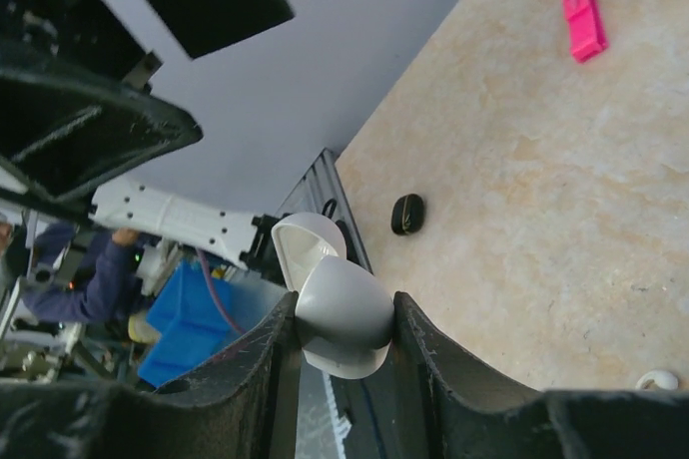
Is the small black case at (409,209) too wide for fingers limited to a 2 cm opening? Yes or no? yes
versus the lid at (307,234), is the small black case at (409,209) farther or closer in camera depth? farther
